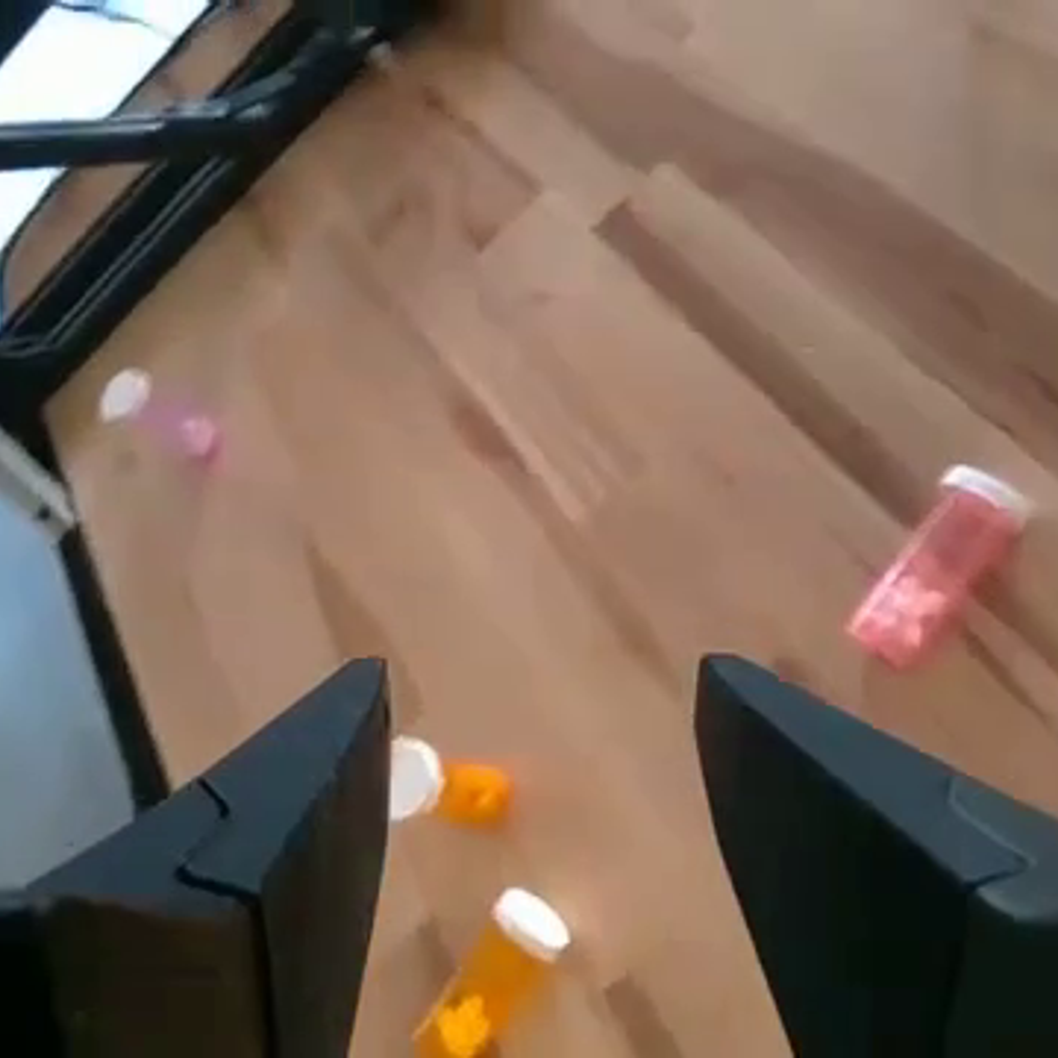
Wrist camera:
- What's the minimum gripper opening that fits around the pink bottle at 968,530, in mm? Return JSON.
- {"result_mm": 24}
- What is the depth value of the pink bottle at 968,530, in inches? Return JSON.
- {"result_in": 11.6}
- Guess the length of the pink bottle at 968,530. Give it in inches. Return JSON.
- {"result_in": 2.5}
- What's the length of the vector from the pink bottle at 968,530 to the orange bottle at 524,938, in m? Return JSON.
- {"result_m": 0.197}
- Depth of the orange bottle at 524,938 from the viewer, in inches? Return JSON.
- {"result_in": 12.8}
